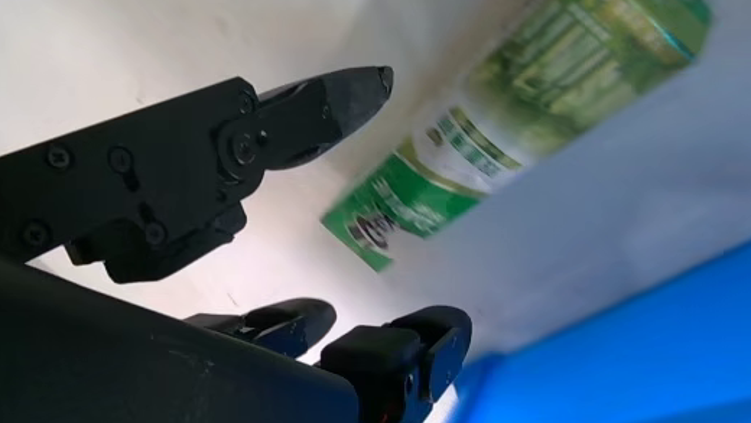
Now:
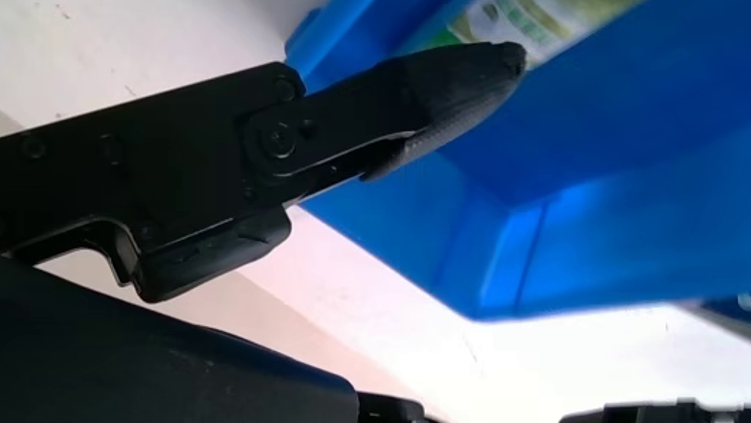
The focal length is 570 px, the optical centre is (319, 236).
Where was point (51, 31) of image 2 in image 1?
[222, 306]
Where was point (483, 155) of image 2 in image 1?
out of view
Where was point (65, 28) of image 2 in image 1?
[236, 307]
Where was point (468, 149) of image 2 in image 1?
out of view
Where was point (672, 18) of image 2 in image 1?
out of view
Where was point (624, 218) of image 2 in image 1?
out of view
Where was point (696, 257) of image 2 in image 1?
out of view
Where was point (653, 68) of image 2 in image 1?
out of view
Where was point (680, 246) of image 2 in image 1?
out of view
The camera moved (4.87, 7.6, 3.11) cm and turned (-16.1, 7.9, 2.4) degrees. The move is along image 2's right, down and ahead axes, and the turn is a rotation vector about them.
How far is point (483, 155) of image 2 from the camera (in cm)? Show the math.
In image 1: out of view, so can't triangulate
Depth: about 29.8 cm
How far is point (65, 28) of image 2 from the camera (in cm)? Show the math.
In image 1: (236, 307)
Lens distortion: small
Without the rotation = (236, 307) rotated by (16.1, -7.9, -2.4) degrees = (152, 150)
Disparity in y = 150 - 28 = 122 px
Pixels from centre = 150 - 236 = -86 px
Depth = (focal length * move down - pixels from centre * move ahead) / disparity = (570 * 7.6 - (-86) * 3.11) / 122 = (4332 - (-267.46)) / 122 = 4599.46 / 122 = 37.7 cm
